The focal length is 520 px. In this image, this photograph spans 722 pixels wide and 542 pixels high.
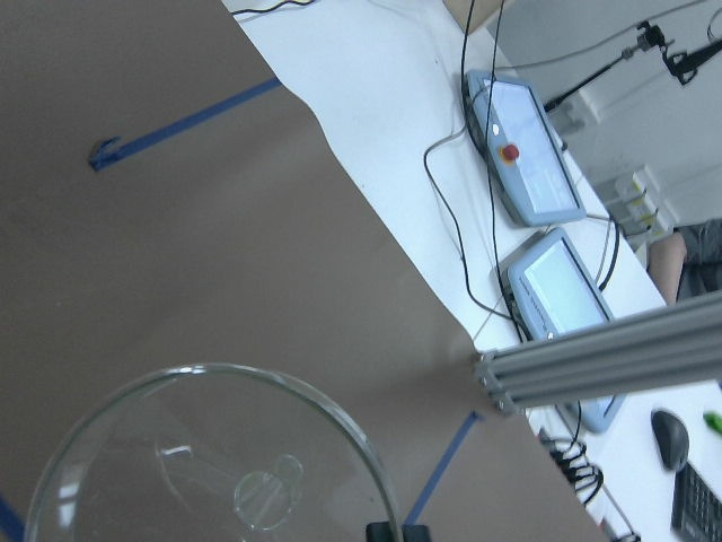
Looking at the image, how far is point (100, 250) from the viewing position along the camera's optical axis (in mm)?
371

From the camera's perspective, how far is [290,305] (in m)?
0.455

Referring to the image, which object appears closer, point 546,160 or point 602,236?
point 546,160

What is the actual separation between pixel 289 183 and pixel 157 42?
0.165 metres

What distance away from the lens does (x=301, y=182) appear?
50.9cm

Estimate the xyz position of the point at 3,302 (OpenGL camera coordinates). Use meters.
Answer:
(-0.221, -0.017, -0.324)

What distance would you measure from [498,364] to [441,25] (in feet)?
2.248

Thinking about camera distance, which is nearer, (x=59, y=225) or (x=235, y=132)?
(x=59, y=225)

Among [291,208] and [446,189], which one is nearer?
[291,208]

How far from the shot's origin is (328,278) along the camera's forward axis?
0.491 metres

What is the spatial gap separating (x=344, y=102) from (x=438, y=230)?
0.754ft

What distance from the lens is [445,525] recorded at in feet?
1.579

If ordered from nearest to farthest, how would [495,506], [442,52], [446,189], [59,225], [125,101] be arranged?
[59,225] < [125,101] < [495,506] < [446,189] < [442,52]

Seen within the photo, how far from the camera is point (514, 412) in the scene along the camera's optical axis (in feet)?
1.823

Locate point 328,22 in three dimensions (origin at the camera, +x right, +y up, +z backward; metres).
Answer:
(-0.049, 0.379, -0.788)

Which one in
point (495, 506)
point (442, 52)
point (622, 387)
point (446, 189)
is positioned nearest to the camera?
point (622, 387)

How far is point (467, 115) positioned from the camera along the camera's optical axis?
2.978 ft

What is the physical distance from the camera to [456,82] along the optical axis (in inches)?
36.48

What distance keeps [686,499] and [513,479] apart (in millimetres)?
498

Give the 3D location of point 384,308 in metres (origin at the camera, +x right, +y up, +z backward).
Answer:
(0.023, -0.035, -0.525)

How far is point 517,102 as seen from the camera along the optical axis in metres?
0.974

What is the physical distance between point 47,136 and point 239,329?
0.641 feet

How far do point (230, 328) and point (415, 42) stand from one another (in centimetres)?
68.3
